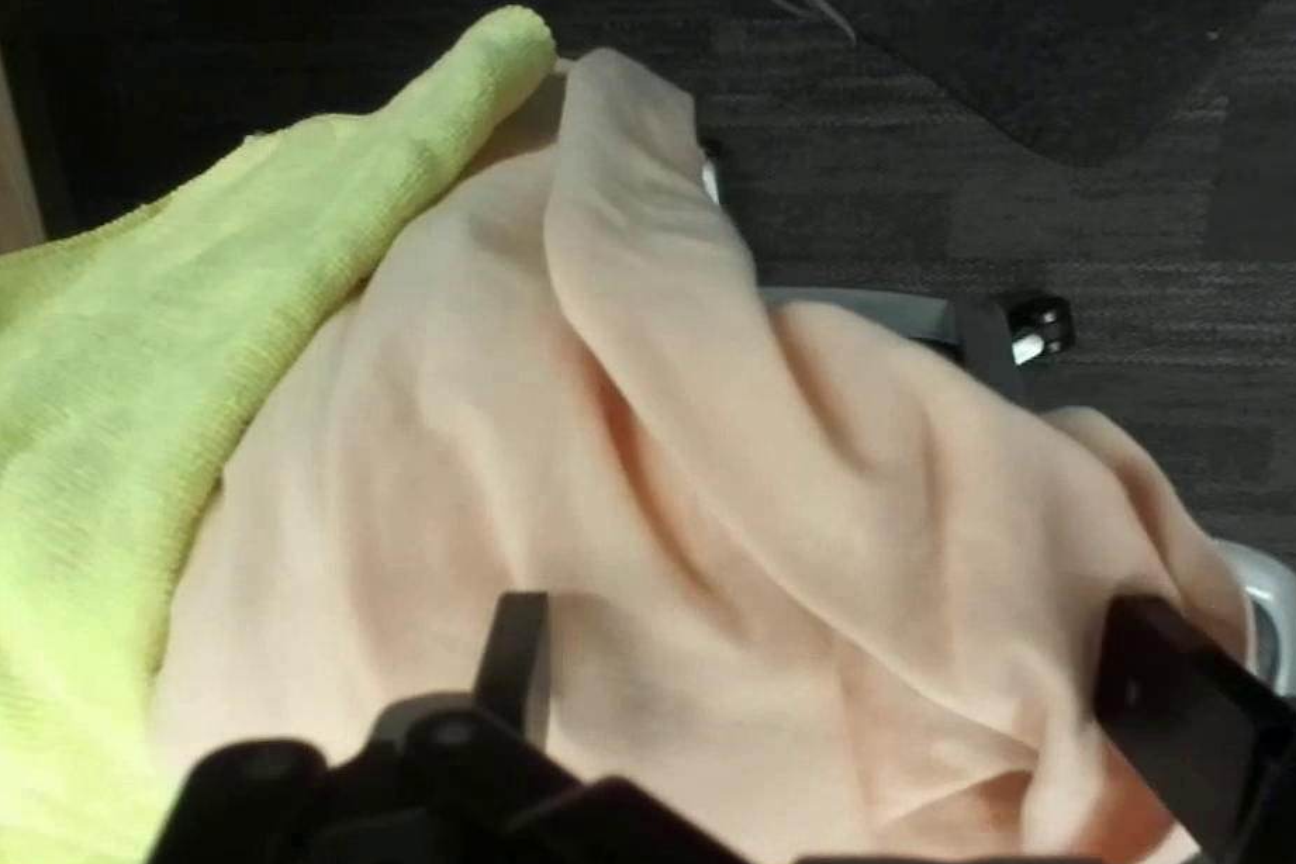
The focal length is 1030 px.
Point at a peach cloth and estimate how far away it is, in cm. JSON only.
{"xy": [832, 545], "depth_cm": 15.7}
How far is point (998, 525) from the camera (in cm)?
15.7
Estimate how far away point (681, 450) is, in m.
0.162
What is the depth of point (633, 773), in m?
0.169
